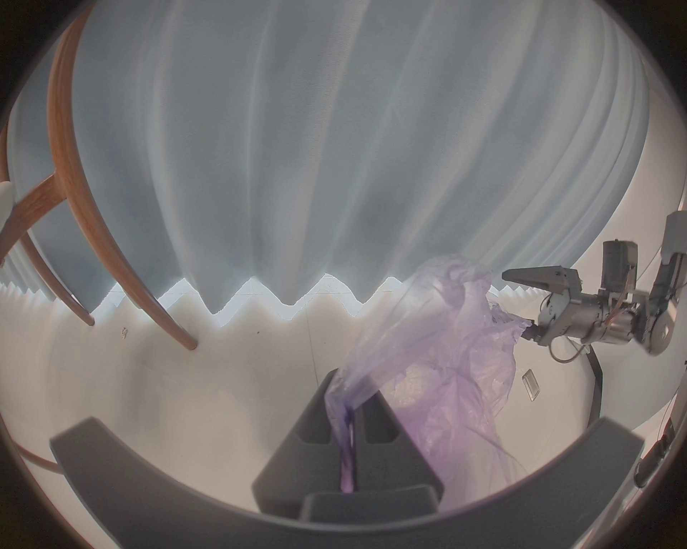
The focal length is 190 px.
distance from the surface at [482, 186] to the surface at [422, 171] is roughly 19 centimeters
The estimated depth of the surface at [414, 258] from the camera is 52 centimeters.
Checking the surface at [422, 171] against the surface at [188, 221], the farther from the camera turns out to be the surface at [422, 171].
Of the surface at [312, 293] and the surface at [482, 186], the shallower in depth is the surface at [482, 186].
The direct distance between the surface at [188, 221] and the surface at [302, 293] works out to 28 centimeters.
